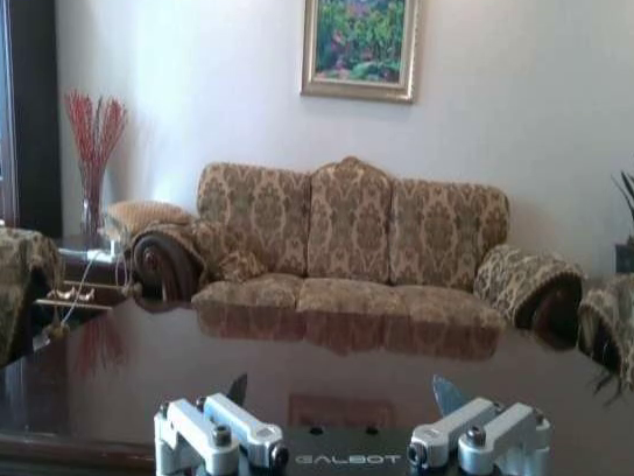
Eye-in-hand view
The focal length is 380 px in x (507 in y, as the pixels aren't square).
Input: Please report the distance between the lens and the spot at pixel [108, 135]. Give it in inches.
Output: The camera is separated from the spot at pixel [108, 135] by 108.2 inches.
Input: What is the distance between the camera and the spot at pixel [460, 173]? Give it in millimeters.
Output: Along the camera's viewing axis, the spot at pixel [460, 173] is 2730 millimeters out.
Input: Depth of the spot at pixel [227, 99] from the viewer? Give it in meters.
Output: The spot at pixel [227, 99] lies at roughly 2.792 meters from the camera.
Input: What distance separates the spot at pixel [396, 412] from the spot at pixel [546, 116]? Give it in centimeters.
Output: The estimated distance from the spot at pixel [546, 116] to the spot at pixel [396, 412] is 248.9 centimeters.
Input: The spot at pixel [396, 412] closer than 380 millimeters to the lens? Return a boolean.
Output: false
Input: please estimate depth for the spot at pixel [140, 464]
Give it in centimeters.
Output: The spot at pixel [140, 464] is at a depth of 71.0 centimeters.
